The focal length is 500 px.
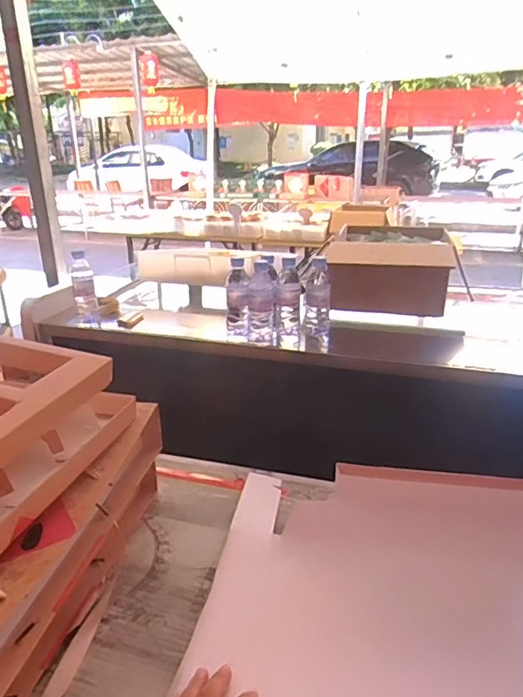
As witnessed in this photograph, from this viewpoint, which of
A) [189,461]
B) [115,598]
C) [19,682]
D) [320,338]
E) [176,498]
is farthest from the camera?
[320,338]

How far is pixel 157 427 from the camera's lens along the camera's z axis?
2.445 ft

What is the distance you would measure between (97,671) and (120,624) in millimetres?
57

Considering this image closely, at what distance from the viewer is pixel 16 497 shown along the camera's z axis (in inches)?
20.56

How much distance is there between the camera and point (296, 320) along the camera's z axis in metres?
1.168

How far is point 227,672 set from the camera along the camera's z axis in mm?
483

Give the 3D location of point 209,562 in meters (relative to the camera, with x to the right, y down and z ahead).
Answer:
(-0.066, 0.272, 0.631)

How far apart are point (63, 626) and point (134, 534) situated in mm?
161

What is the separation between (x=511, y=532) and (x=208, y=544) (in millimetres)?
386

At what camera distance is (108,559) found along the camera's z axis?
2.102 ft

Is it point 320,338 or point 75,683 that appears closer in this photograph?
point 75,683

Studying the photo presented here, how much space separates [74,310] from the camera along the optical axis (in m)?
1.306

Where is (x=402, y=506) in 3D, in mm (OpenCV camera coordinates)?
(181, 204, 641)

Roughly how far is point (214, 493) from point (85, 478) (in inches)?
9.28

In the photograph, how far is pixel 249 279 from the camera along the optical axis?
1152 mm

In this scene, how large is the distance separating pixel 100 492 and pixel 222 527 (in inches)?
7.40

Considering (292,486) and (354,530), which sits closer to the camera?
(354,530)

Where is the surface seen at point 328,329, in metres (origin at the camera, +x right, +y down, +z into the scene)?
(0.158, -0.045, 1.176)

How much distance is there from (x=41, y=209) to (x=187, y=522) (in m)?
2.223

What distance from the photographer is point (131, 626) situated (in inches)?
21.71

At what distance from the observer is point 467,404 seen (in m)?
1.079

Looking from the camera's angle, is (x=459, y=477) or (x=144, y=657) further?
(x=459, y=477)

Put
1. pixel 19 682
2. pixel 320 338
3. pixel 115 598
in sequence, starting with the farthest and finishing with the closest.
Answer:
pixel 320 338 → pixel 115 598 → pixel 19 682
